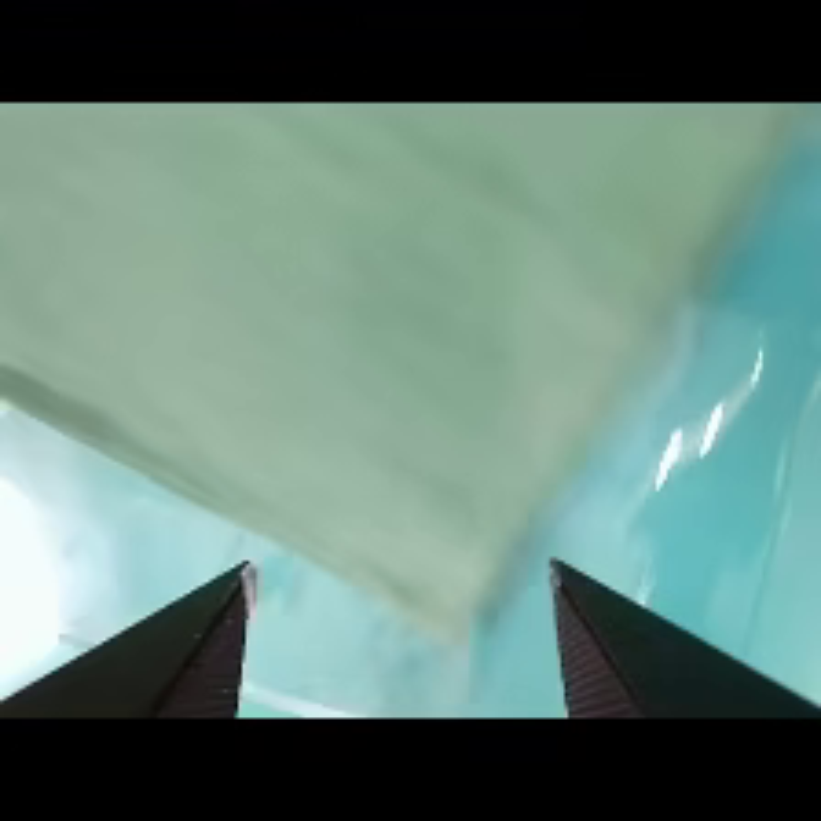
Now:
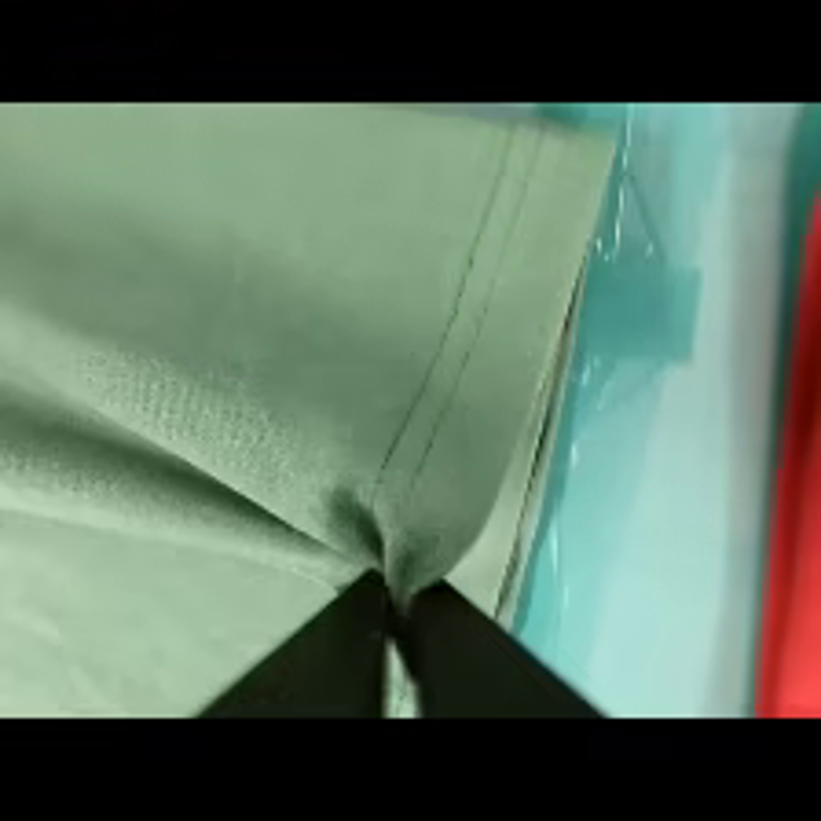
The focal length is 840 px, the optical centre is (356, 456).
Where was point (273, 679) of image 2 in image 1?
on the gripper
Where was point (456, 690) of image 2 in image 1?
on the gripper
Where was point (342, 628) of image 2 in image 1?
on the gripper
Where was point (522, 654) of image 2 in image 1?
on the gripper
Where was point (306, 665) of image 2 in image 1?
on the gripper
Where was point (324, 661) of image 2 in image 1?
on the gripper
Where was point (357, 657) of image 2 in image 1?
on the gripper
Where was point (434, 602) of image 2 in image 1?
on the gripper
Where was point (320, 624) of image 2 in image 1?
on the gripper
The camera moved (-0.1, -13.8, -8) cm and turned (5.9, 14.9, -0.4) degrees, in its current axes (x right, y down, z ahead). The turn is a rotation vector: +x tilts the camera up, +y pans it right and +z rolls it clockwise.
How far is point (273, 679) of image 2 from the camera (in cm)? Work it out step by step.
Match in image 1: it moves with the camera, so can't triangulate
Depth by eye ≈ 11.4 cm
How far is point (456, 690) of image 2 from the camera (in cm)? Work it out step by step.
Match in image 1: it moves with the camera, so can't triangulate
Depth by eye ≈ 11.2 cm
